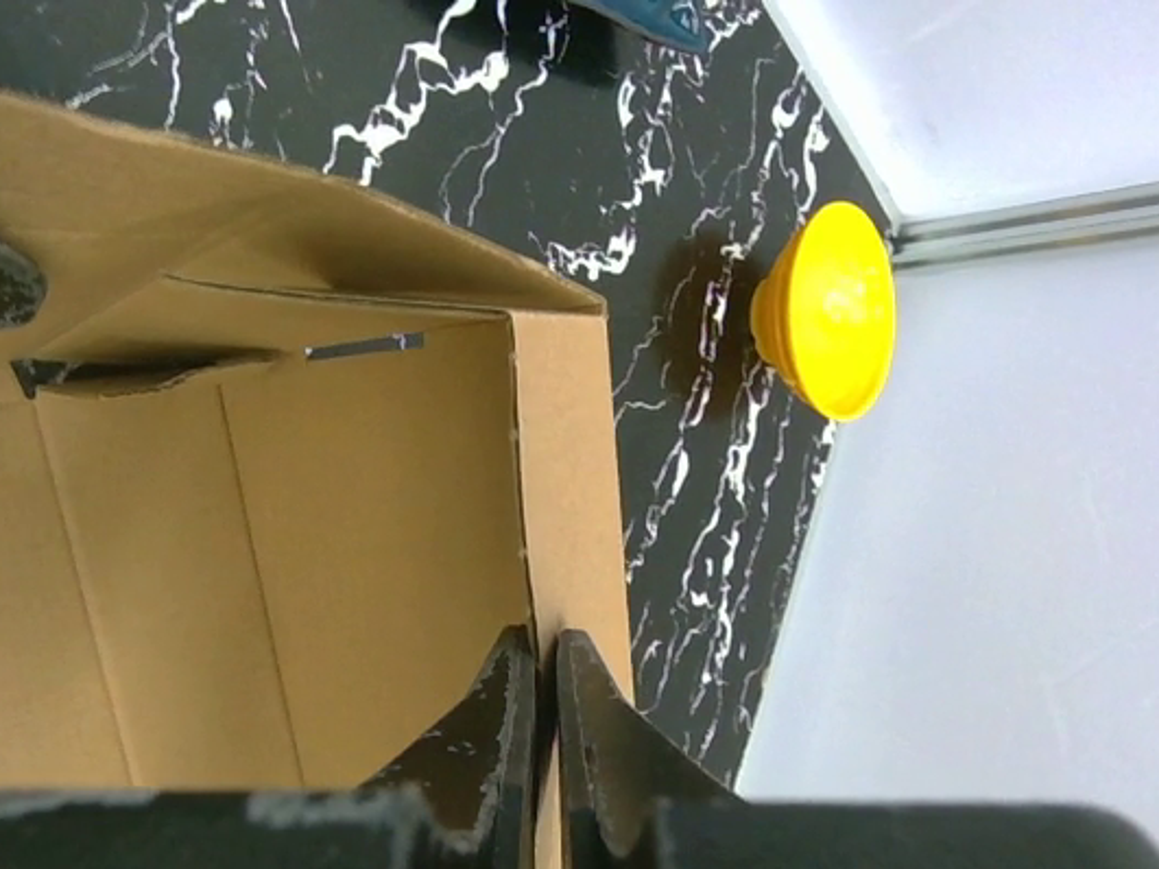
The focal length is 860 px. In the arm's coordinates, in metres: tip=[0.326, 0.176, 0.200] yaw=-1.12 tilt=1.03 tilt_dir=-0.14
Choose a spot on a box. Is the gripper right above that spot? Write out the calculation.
Box: pixel (230, 573)
Where the gripper would land: (163, 563)
Error right in the image ≈ 0.023 m
Error up in the image ≈ -0.006 m
Image right, in the arm's axes = (cos(yaw), sin(yaw)) = (cos(-1.12), sin(-1.12)) = (0.436, -0.900)
Image up, in the arm's axes = (-sin(yaw), cos(yaw)) = (0.900, 0.436)
Move = error right × image right + error up × image up = 0.023 × (0.436, -0.900) + (-0.006) × (0.900, 0.436) = (0.005, -0.023) m
Target = tip + move = (0.326, 0.176) + (0.005, -0.023) = (0.331, 0.153) m
Distance to move = √(0.005² + (-0.023)²) = 0.024 m
Lined up (within 0.02 m)? 0.024 ≥ 0.02, so no
